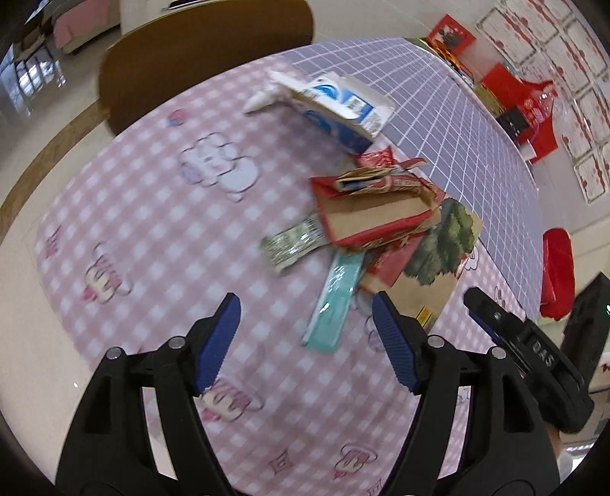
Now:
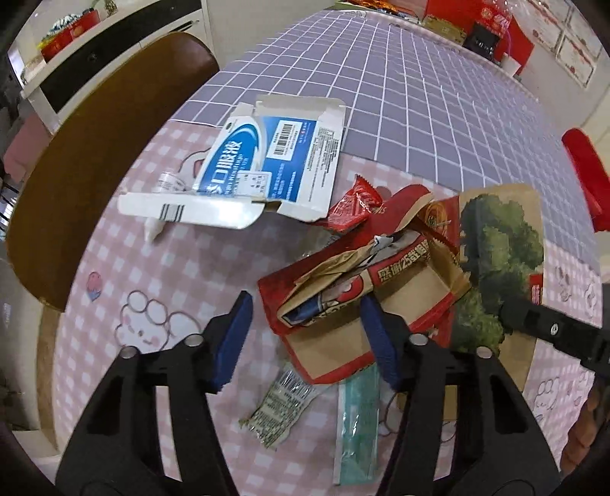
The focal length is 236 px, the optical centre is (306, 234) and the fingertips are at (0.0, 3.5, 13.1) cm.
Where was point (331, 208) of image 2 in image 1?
[364, 154]
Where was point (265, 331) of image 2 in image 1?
[302, 192]
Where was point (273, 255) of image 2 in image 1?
[323, 157]
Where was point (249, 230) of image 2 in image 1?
[314, 137]
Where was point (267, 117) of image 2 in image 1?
[345, 89]
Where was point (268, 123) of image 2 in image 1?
[345, 92]
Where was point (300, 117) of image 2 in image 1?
[365, 100]
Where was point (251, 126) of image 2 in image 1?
[334, 88]
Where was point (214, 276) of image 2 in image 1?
[283, 149]
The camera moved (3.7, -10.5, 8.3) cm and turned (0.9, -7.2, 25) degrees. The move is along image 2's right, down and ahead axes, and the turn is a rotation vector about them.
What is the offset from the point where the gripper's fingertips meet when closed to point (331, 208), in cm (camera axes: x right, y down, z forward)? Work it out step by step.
In image 1: (364, 154)
Lens distortion: too large to triangulate
Estimated depth ≈ 17.6 cm
Right of the camera = (x - centre x) × depth / focal length = (331 - 306) × 17.6 / 236 = 1.9 cm
Down from the camera = (y - centre y) × depth / focal length = (208 - 234) × 17.6 / 236 = -1.9 cm
From the fingertips = (right, down, depth) - fingertips = (1.9, -1.9, 17.6) - (0.0, 3.5, 13.1) = (1.9, -5.4, 4.5) cm
Is that point where the fingertips would close? no
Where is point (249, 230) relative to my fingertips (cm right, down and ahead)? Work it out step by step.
In image 1: (314, 137)
Lens distortion: too large to triangulate
Estimated depth ≈ 17.6 cm
Right of the camera = (x - centre x) × depth / focal length = (249 - 306) × 17.6 / 236 = -4.3 cm
Down from the camera = (y - centre y) × depth / focal length = (230 - 234) × 17.6 / 236 = -0.3 cm
From the fingertips = (right, down, depth) - fingertips = (-4.3, -0.3, 17.6) - (0.0, 3.5, 13.1) = (-4.3, -3.8, 4.5) cm
Is that point where the fingertips would close? no
